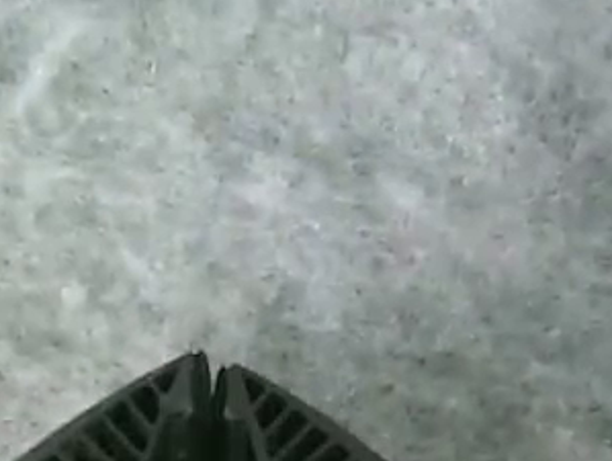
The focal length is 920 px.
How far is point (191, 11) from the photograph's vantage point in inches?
5.66

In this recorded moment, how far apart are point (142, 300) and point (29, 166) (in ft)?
0.088

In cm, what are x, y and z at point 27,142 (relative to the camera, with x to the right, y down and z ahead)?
(-4.3, -1.4, 14.1)

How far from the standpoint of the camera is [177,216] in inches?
5.52

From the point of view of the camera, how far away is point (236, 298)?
0.139 m

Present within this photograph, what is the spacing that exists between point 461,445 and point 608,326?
2.9 cm

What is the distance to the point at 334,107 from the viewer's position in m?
0.143

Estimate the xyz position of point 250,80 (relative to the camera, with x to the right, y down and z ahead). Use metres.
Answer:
(-0.009, -0.023, 0.143)

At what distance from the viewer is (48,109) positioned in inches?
5.56

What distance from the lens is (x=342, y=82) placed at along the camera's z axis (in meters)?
0.144

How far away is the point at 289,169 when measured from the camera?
142 mm

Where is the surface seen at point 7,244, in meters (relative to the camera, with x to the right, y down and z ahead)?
(-0.045, 0.002, 0.139)

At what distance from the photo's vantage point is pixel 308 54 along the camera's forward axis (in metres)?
0.144

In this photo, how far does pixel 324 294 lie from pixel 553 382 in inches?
1.44

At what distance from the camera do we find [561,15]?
146 millimetres

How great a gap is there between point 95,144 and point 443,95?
5.4cm

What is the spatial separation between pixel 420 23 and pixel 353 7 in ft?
0.036

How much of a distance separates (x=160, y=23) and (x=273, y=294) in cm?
4.6
